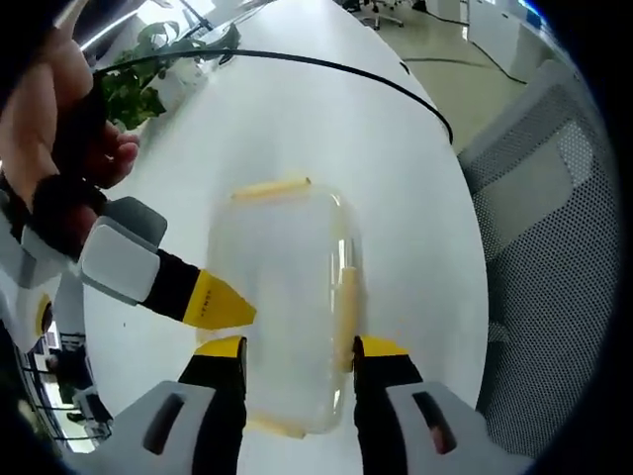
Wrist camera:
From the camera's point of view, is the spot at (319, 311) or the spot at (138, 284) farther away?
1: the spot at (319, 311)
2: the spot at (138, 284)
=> 1
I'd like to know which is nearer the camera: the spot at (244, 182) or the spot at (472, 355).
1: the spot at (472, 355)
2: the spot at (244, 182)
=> 1
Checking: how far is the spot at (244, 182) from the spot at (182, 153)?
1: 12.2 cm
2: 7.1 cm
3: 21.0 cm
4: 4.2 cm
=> 3
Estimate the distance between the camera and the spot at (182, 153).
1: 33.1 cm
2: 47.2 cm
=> 1
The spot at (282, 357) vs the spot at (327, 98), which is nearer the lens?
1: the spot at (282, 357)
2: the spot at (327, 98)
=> 1
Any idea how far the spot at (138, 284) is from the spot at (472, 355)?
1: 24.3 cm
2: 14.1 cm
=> 1
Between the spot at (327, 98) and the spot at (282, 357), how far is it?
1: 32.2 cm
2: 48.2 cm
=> 1
